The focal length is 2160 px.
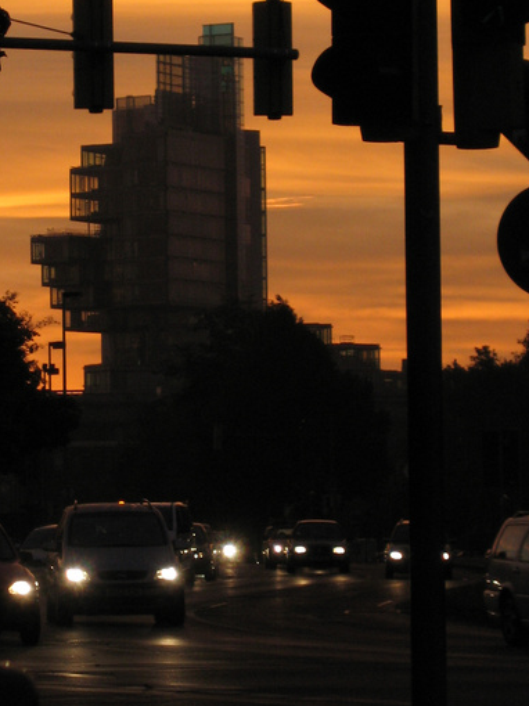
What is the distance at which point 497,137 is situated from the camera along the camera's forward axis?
6975mm

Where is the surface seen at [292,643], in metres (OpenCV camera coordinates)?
(0.33, 3.44, 25.91)

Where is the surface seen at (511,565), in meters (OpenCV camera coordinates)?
(2.83, 2.43, 25.04)

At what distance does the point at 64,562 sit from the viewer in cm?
3206

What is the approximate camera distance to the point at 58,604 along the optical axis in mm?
31998

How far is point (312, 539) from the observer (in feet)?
243

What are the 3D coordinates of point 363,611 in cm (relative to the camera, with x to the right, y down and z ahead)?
(164, 429, 3629)

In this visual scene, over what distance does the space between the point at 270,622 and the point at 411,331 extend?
25387 mm

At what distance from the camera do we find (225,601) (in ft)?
136

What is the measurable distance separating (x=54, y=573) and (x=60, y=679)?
1293 centimetres

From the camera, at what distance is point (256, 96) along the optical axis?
21265 millimetres

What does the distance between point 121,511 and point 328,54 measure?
26577mm

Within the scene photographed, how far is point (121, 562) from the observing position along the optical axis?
104 ft

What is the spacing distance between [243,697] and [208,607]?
72.3 feet

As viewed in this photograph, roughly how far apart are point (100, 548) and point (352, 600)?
10728 mm

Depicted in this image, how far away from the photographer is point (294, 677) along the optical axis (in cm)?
1959

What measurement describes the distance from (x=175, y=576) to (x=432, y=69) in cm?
2470

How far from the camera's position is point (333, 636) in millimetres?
27691
